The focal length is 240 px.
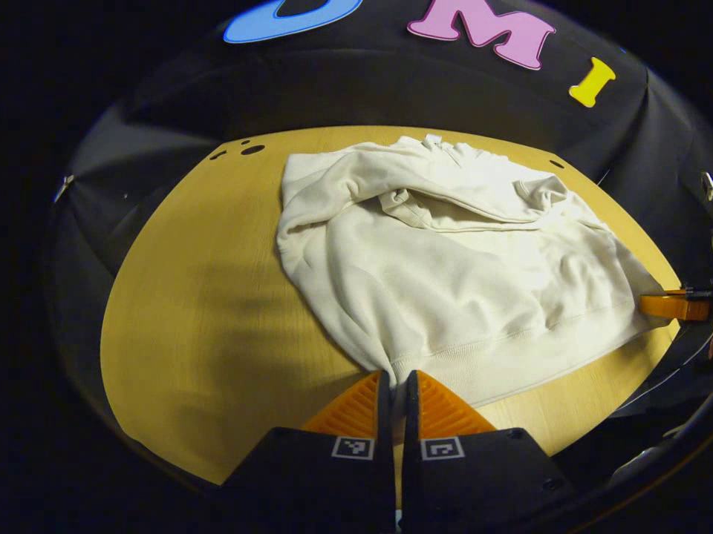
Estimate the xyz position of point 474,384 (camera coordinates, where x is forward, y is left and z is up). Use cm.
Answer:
(13.1, -7.8, -9.3)

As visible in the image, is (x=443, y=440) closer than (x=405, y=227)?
Yes

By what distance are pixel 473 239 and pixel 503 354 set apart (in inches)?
5.20

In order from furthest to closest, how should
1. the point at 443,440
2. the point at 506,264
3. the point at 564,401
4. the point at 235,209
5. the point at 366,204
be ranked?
1. the point at 235,209
2. the point at 366,204
3. the point at 506,264
4. the point at 564,401
5. the point at 443,440

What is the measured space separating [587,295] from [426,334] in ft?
0.618

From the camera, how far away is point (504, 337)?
0.486 feet

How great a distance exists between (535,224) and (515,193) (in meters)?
0.077

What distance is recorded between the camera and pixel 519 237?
22.0cm

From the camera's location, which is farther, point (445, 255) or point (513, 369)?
point (445, 255)

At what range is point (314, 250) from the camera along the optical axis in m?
0.219

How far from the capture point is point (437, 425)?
0.076 meters

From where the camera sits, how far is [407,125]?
522 mm

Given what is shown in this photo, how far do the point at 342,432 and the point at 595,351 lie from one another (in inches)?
9.13

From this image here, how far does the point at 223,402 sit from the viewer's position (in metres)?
0.136

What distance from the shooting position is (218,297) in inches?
7.92

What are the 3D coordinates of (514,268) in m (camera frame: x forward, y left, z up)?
(0.189, -0.148, -0.001)

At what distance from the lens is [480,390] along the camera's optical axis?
127 mm

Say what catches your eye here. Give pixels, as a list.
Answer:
- black cloth wall (385, 89)
